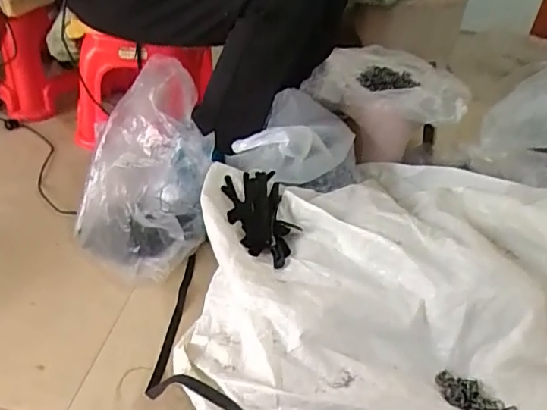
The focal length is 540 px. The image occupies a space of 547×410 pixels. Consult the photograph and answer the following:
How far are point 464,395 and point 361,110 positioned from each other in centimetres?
65.2

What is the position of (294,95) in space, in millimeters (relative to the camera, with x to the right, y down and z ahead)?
(42, -222, 1106)

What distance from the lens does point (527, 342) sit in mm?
679

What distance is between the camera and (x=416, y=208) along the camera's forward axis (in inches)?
34.38

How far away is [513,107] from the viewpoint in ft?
3.834

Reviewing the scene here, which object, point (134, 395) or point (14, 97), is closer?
point (134, 395)

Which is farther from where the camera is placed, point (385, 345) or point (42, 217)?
point (42, 217)

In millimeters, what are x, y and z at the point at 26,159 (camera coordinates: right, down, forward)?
(-553, -101, 1196)

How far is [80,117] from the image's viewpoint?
3.967 ft

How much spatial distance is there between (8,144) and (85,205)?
0.398 m

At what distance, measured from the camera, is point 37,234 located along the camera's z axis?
1.002 m

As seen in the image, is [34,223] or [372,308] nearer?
[372,308]

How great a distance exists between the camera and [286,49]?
1.015m

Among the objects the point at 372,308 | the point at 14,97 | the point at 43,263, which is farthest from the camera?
the point at 14,97

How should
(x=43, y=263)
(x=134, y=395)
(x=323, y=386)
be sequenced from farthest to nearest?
1. (x=43, y=263)
2. (x=134, y=395)
3. (x=323, y=386)

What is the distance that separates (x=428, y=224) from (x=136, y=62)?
27.43 inches

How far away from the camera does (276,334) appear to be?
0.659 m

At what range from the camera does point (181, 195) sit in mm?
946

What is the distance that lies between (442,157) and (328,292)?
646 mm

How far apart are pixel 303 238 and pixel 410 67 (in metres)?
0.611

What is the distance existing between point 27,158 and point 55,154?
0.061 m

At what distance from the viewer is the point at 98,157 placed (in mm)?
966

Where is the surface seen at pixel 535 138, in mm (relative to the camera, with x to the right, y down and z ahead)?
(535, -135, 1118)
